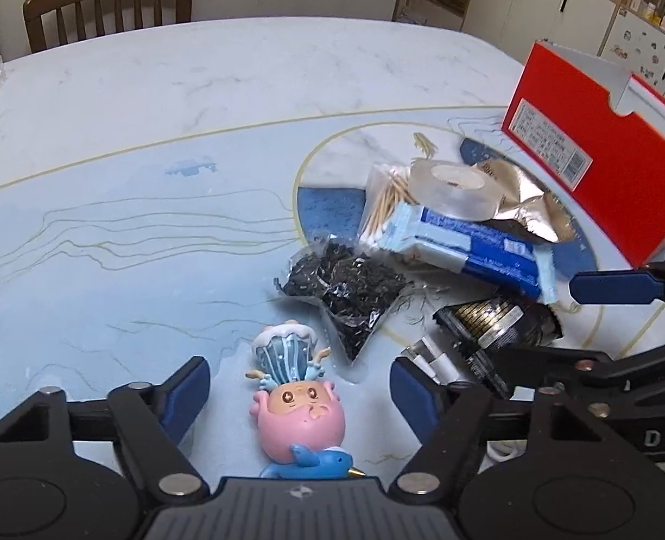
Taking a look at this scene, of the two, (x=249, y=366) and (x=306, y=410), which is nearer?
(x=306, y=410)

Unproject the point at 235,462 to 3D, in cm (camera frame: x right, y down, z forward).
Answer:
(-4.0, 8.2, 15.4)

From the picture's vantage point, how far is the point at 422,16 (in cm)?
260.5

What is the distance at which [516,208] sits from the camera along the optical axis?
0.24m

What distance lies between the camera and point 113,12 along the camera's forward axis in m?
0.80

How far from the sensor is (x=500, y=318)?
0.20 m

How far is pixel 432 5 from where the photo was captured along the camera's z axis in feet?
8.08

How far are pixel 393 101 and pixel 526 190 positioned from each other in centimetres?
19.3

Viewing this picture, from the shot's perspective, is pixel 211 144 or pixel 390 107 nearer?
pixel 211 144

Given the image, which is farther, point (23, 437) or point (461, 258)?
point (461, 258)

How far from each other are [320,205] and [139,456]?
21.9cm

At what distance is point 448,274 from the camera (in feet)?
0.78

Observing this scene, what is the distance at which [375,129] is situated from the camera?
13.41 inches

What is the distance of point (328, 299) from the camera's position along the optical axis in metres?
0.19

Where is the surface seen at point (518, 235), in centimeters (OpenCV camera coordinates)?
(11.3, -2.0, 22.6)

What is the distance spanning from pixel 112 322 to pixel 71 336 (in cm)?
2.4

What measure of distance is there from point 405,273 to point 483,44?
613mm

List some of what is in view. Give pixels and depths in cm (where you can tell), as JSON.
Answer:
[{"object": "clear tape roll", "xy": [454, 183]}, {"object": "blue packet", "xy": [473, 242], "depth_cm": 21.2}, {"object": "white cable", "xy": [435, 367]}, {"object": "black packet", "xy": [489, 329], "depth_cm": 19.3}, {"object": "red box", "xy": [614, 161], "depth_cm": 28.2}, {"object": "pink-and-blue doll", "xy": [299, 411], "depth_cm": 13.1}]
